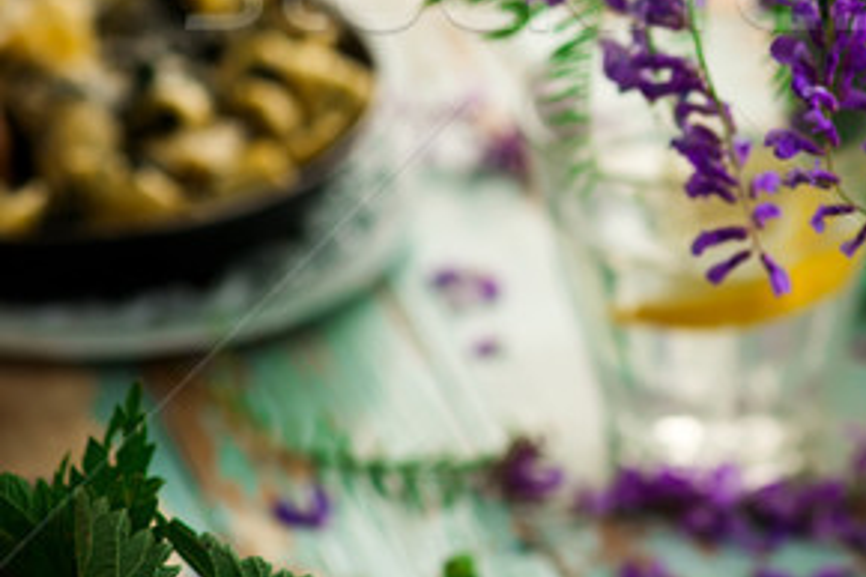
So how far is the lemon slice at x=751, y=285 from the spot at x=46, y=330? 0.180 m
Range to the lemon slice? 0.850 m
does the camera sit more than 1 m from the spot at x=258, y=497 No
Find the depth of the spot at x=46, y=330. 0.893 m
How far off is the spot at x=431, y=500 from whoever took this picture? 0.858 m
